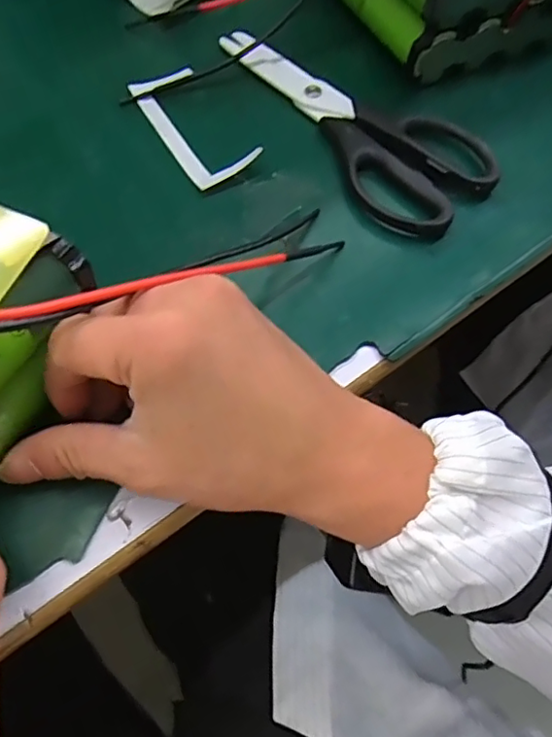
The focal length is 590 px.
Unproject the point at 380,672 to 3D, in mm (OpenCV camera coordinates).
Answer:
(64, 186, 361)

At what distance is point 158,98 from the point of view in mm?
347

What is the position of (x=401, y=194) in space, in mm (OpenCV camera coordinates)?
(69, -95, 322)

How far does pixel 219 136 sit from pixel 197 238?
2.89 inches

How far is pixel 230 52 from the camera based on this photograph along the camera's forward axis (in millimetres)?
364

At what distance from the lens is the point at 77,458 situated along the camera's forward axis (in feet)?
0.70

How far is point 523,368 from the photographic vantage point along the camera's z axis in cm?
58.8

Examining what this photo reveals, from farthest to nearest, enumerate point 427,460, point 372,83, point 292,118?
point 372,83, point 292,118, point 427,460

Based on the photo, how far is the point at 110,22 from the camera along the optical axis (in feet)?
1.23

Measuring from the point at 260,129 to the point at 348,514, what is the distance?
23.3 cm

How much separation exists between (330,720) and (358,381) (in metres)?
0.21

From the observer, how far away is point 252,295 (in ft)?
0.97

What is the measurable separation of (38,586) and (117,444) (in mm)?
65

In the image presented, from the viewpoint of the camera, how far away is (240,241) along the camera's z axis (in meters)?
0.31

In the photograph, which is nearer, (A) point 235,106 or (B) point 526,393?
(A) point 235,106

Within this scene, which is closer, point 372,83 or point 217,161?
point 217,161

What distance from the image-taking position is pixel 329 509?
20.9cm

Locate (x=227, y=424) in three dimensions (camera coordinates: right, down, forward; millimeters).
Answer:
(-16, 18, 192)

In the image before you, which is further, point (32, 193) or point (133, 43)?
point (133, 43)

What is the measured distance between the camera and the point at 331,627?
0.38 m

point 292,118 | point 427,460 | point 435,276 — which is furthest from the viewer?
point 292,118

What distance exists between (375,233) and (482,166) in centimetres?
7.7

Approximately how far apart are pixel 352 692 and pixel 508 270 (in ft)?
0.86
